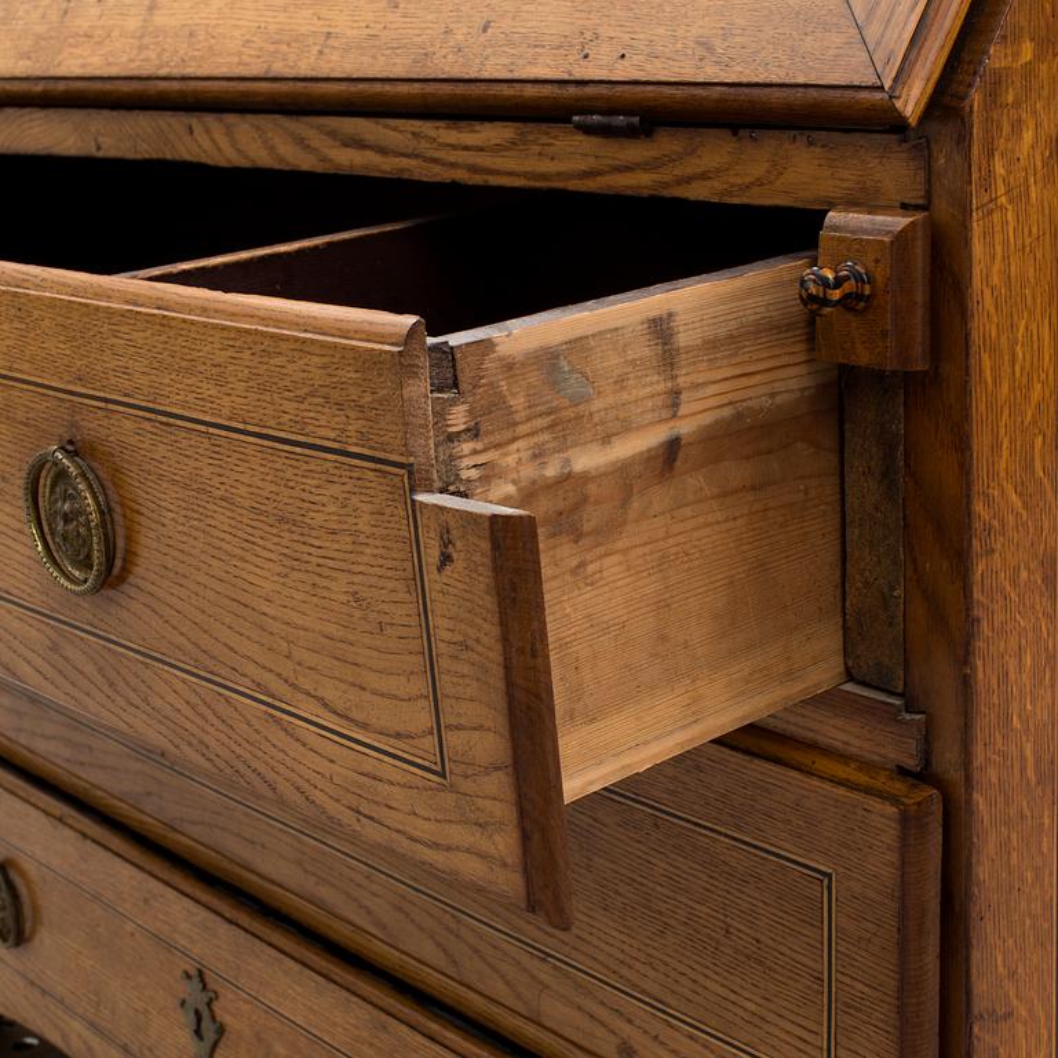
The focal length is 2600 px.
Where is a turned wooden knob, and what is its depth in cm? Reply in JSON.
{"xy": [835, 288], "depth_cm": 106.4}
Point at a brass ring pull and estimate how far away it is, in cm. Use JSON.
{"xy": [69, 520], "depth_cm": 112.9}
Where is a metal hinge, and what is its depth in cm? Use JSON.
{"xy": [613, 126], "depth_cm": 112.1}
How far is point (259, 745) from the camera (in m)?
1.082
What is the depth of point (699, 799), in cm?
123.2
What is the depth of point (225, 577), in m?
1.061
